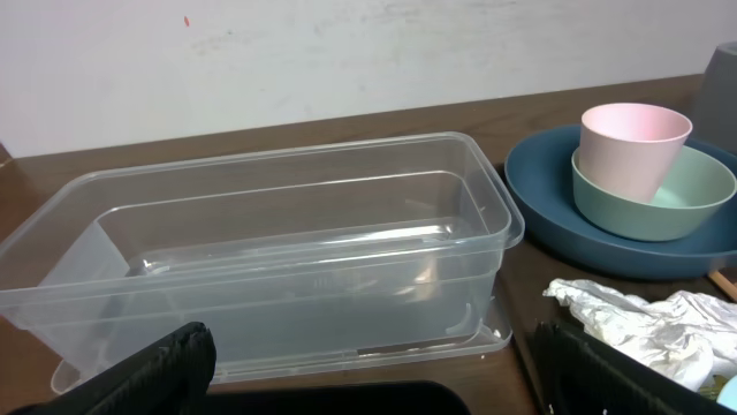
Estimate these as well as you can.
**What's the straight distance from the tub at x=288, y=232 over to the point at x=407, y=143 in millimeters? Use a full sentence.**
The point at x=407, y=143 lies at a distance from the tub at x=288, y=232 of about 145mm.

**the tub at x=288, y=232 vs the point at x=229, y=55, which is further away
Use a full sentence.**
Of the tub at x=288, y=232 and the point at x=229, y=55, the more distant from the viewpoint is the point at x=229, y=55.

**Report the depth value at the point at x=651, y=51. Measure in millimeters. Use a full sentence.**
Judging by eye, the point at x=651, y=51 is 575mm from the camera.

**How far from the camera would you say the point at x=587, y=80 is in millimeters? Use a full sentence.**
The camera sees the point at x=587, y=80 at a depth of 597mm.

